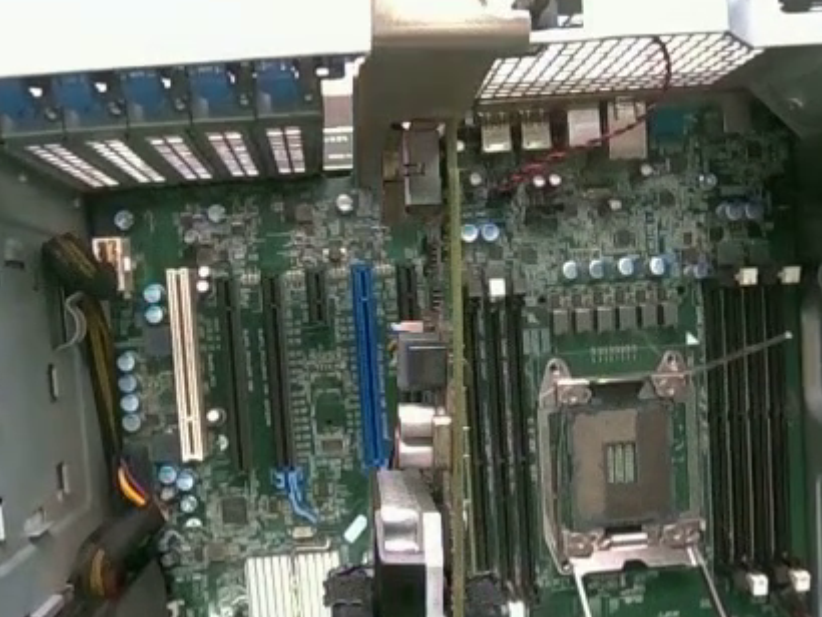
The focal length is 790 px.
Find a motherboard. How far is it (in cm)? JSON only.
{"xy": [624, 259], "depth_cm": 36.1}
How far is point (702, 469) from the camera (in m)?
0.38
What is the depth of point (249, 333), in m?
0.36
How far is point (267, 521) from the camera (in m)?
0.37
